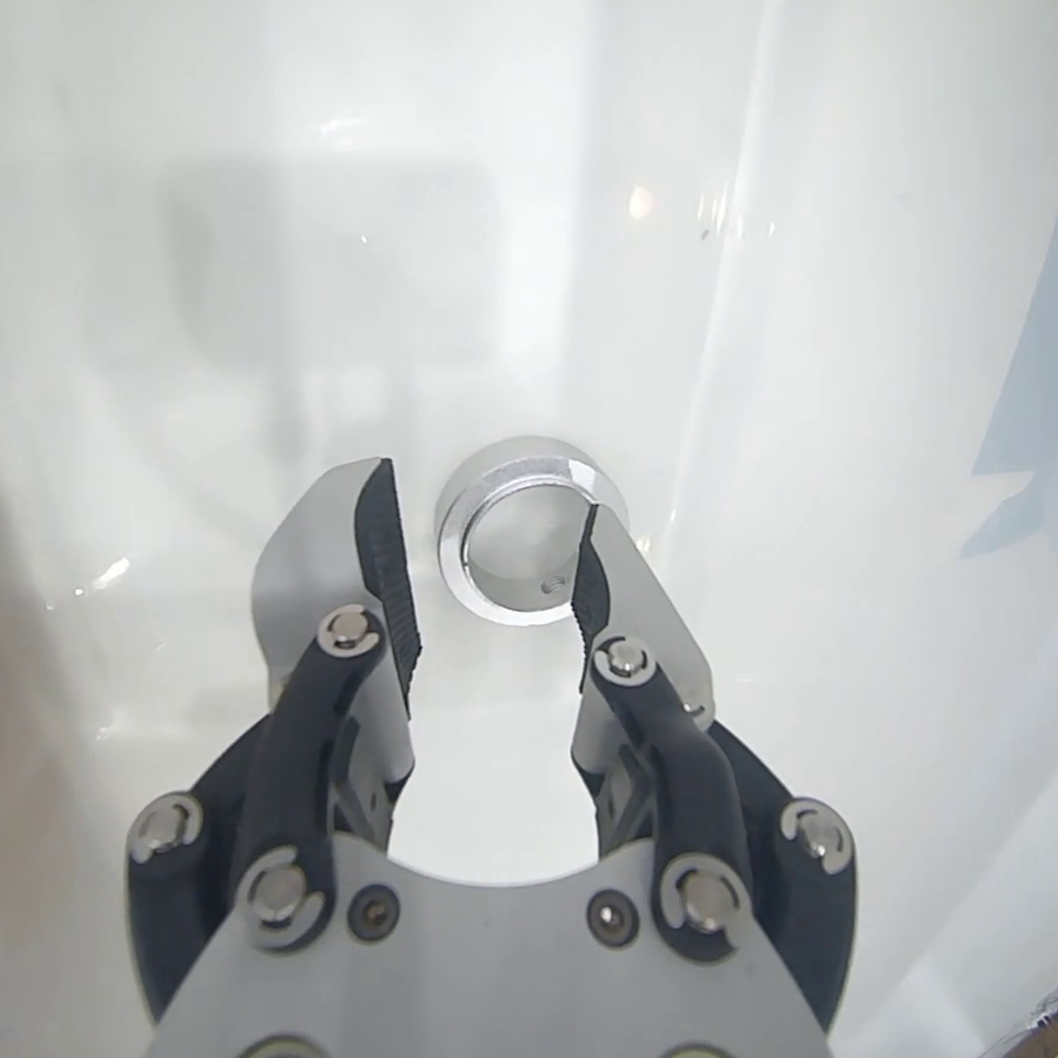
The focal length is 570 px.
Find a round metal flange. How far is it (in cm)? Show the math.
Location: (513, 507)
Opposite edges: (470, 609), (571, 446)
Span in pixels = sqrt((571 - 470)**2 + (609 - 446)**2) = 192 px
Real span ~ 5.0 cm
Depth = focal length * real span / span in pixels = 570 * 5.0 / 192 = 14.8 cm
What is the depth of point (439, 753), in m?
0.186
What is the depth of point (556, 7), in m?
0.105
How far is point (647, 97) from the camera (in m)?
0.115
